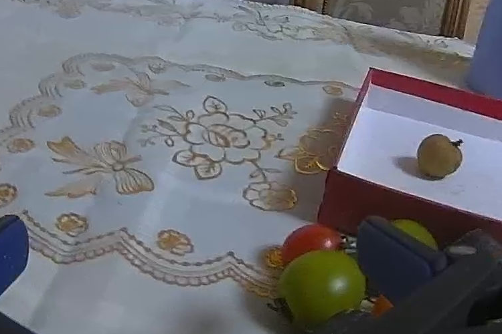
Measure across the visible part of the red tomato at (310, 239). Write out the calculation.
Real size ≈ 2.6 cm
Endpoints: (281, 249), (337, 231)
Size in the image = √((337 − 281)² + (249 − 231)²) = 59 px
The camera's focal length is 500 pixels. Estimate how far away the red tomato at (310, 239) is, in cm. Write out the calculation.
Distance = focal length × real size / size in the image = 500 × 2.6 / 59 = 22.0 cm
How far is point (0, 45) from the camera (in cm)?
46.8
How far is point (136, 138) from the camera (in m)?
0.325
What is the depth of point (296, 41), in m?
0.571
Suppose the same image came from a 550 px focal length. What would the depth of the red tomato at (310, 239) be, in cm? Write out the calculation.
Distance = focal length × real size / size in the image = 550 × 2.6 / 59 = 24.2 cm
